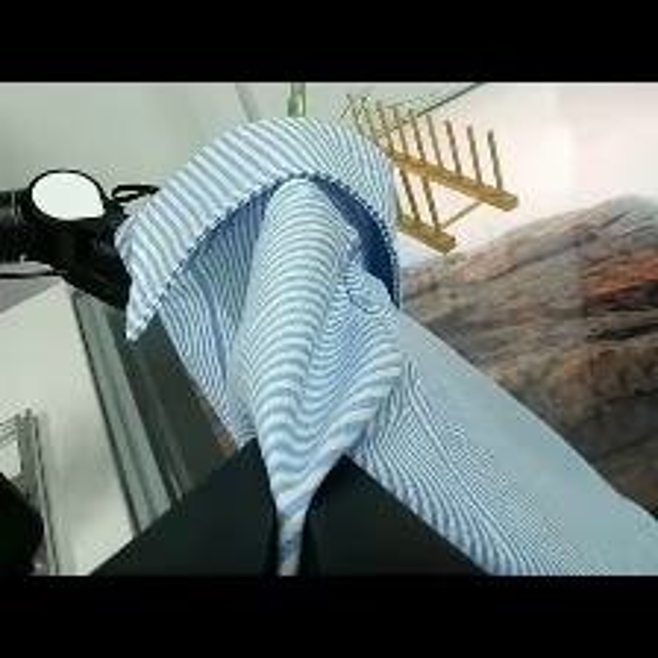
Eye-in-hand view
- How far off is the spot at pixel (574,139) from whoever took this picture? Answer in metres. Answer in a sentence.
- The camera depth at the spot at pixel (574,139) is 0.930 m.
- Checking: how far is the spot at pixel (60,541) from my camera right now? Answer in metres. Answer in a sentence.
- From the viewpoint of this photo, the spot at pixel (60,541) is 0.693 m away.
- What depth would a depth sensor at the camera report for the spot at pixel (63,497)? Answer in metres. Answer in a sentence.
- From the viewpoint of this photo, the spot at pixel (63,497) is 0.744 m away.
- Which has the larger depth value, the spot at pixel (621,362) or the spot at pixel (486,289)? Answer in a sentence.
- Seen from the camera, of the spot at pixel (621,362) and the spot at pixel (486,289) the further one is the spot at pixel (486,289).
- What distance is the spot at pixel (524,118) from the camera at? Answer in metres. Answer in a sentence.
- By my estimate, the spot at pixel (524,118) is 1.024 m from the camera.
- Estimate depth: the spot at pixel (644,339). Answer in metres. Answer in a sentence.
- Looking through the camera, the spot at pixel (644,339) is about 0.625 m away.
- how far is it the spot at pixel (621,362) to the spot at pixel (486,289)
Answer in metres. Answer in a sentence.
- distance from the spot at pixel (621,362) to the spot at pixel (486,289) is roughly 0.184 m
